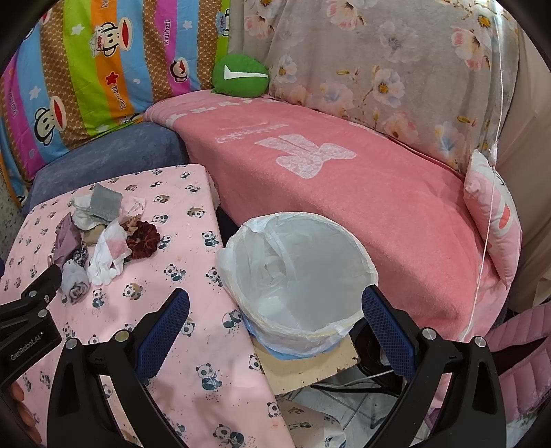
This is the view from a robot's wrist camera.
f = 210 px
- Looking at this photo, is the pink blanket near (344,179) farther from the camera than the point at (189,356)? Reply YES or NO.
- YES
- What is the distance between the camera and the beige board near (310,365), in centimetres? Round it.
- 43 cm from the camera.
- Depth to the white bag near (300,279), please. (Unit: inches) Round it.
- That's 21 in.
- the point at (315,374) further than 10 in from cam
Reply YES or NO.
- YES
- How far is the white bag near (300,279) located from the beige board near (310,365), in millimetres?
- roughly 221 mm
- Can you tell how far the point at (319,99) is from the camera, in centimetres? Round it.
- Approximately 95 cm.
